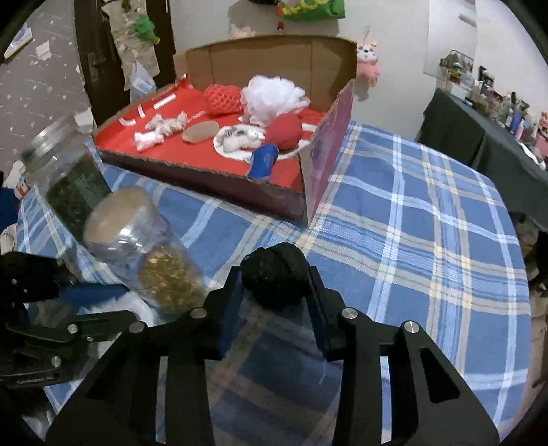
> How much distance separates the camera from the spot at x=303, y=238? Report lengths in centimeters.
Maybe 15.8 cm.
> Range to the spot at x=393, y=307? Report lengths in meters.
Its depth is about 0.115 m.
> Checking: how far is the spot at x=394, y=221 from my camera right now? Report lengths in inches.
6.4 in or so.
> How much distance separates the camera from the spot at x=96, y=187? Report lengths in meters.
0.121 m or so.
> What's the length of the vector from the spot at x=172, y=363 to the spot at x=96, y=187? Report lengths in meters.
Around 0.146 m.
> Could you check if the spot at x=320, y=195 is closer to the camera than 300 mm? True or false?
true
